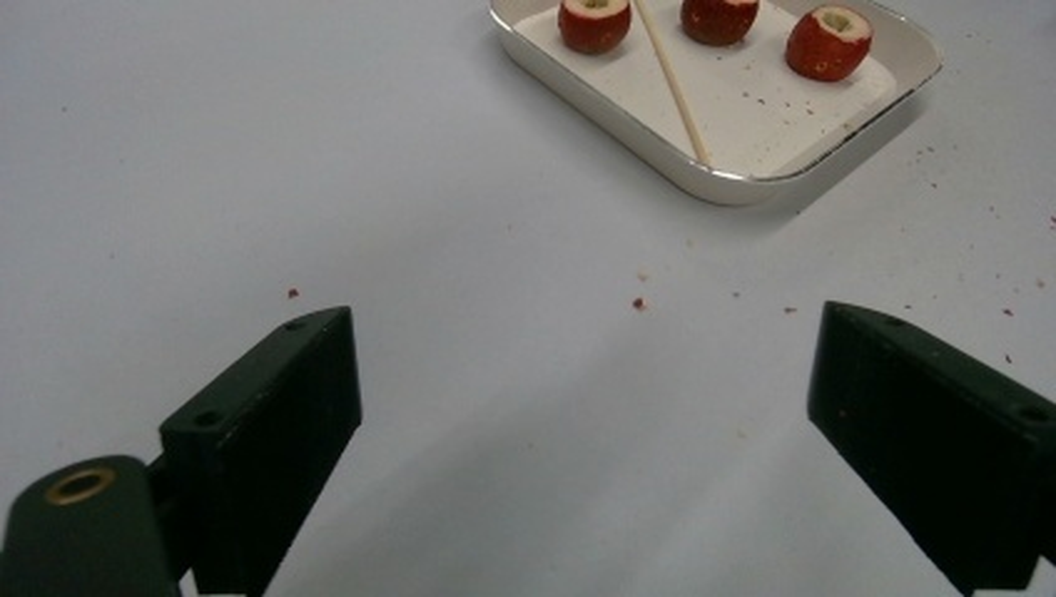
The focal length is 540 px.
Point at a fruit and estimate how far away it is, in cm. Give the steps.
Pixel: (591, 33)
Endpoints: (559, 27), (628, 27)
Size in the image = 628 − 559 = 69 px
Real size ≈ 2.8 cm
Distance = focal length × real size ÷ size in the image = 540 × 2.8 ÷ 69 = 21.9 cm
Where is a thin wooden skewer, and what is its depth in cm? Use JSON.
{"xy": [693, 133], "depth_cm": 20.2}
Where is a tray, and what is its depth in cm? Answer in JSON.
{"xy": [778, 118], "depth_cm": 21.3}
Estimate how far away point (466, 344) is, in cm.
15.0
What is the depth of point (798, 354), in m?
0.156
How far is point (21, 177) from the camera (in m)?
0.173
